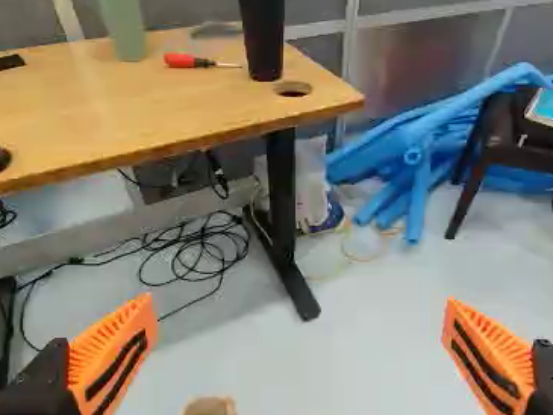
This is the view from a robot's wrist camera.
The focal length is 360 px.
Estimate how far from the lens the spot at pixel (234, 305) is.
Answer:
Approximately 1.172 m
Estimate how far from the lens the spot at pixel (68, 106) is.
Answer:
Approximately 0.681 m
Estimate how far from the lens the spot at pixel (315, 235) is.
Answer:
Approximately 1.404 m
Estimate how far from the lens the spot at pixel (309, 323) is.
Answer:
Approximately 1.111 m
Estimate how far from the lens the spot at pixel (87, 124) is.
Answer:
Approximately 0.626 m
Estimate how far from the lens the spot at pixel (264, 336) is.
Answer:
Approximately 1.081 m
